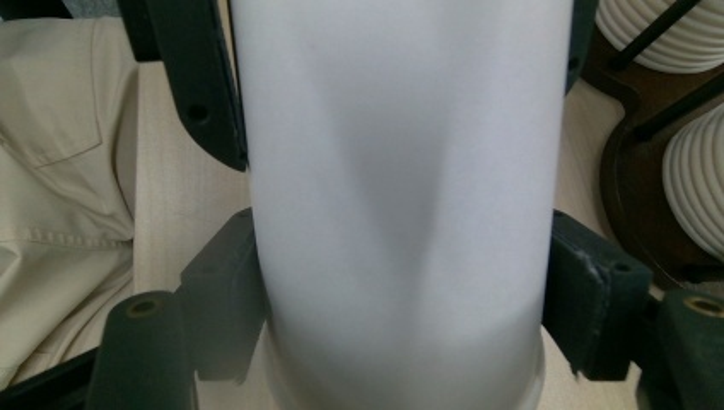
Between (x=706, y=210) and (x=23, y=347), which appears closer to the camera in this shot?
(x=706, y=210)

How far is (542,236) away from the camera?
0.216ft

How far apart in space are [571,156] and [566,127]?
0.02 metres

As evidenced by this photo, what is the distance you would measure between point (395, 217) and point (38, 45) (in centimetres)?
30.3

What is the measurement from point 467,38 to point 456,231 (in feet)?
0.09

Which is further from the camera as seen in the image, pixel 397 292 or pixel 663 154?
pixel 663 154

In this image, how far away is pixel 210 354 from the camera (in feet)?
0.22

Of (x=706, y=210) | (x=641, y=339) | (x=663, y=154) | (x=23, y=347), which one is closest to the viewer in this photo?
(x=641, y=339)

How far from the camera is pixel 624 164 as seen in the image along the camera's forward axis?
0.555 feet

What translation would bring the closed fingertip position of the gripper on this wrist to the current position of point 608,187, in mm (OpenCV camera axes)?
(105, -15, 58)

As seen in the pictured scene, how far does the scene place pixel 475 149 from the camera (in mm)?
55

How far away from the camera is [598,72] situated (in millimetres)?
183

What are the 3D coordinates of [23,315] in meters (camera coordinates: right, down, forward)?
(-0.198, 0.065, 0.216)

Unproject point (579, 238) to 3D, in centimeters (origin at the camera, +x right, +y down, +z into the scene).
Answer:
(4.2, 0.7, 7.2)

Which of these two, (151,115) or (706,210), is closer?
(706,210)

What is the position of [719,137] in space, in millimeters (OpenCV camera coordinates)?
(137, -26, 141)

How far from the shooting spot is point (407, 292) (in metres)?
0.06

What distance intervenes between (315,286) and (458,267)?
2.5 cm

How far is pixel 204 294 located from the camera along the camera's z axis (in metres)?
0.07

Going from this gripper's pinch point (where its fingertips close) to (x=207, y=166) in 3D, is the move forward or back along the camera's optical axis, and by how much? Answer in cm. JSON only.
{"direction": "forward", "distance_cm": 6.4}

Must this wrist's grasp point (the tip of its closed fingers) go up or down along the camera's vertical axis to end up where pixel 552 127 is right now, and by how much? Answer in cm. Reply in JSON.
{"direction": "up", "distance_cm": 1.9}

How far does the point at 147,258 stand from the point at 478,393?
15.1cm

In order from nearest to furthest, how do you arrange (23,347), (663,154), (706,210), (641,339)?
1. (641,339)
2. (706,210)
3. (663,154)
4. (23,347)

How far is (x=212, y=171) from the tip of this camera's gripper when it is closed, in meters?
0.10

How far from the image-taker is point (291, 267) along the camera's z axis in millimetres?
66

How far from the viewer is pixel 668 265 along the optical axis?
0.16 meters

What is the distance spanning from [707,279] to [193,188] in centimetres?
22.0
